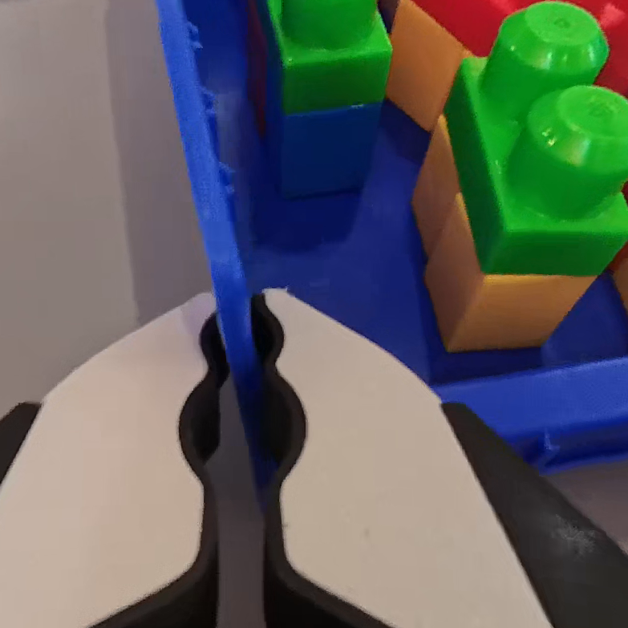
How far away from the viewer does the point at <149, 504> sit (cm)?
Roughly 7.6cm from the viewpoint.
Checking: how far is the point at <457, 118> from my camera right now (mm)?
I'd say 183mm.
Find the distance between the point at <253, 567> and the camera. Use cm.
Maybe 16.6cm.
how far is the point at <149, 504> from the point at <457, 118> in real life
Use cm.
I'd say 14.3cm.
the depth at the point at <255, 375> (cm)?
11.6cm.
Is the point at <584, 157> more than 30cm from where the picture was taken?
no
